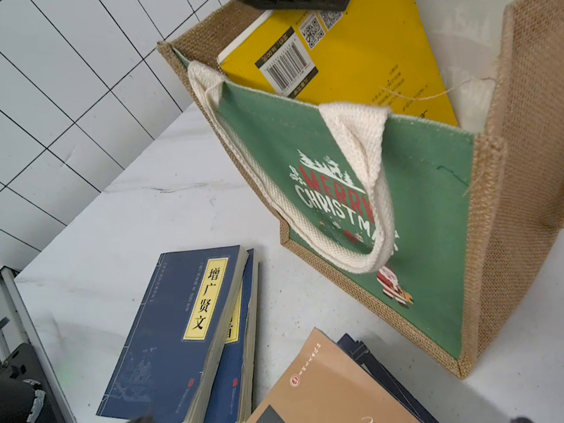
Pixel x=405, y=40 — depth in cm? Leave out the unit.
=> 30
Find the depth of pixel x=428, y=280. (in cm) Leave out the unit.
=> 24
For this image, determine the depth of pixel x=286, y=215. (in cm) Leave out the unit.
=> 30
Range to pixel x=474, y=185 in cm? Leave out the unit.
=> 14
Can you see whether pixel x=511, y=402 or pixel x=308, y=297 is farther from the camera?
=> pixel x=308, y=297
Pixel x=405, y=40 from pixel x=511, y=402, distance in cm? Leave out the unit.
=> 29
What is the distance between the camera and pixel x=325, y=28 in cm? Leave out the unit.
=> 27
